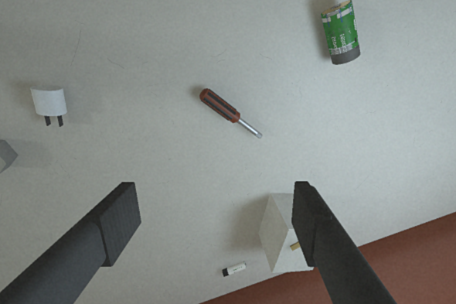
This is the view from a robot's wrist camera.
If we only count the gripper's forward direction, how far is the screwdriver from the fingertips? Answer in a sentence.
Counting only the direction the gripper points, the screwdriver is ahead of the jaw tips by 19.3 cm.

Is the charger still farther away than 20 cm along the line the tool tip is pointing? Return a boolean.
False

pointing at the charger: required horizontal and vertical move
Answer in a sentence.
Lining the jaws up with the charger requires a translation of 19.2 cm to the left and 2.7 cm up.

on the wrist cam picture how far up or down is the battery seen at <234, 268> from where the fingers aim
Answer in a sentence.
The TCP, moving up or down in the tool frame to center on the battery seen at <234, 268>, needs to go 32.3 cm down.

to point at the battery seen at <341, 32> how must the gripper move in left right and up down
Answer in a sentence.
Lining up the fingers on the battery seen at <341, 32> means moving them 12.8 cm to the right and 10.1 cm up.

How far am I from the nut, measured at the fingertips? Answer in a sentence.
The straight-line distance between the gripper tips and the nut is 30.6 cm.

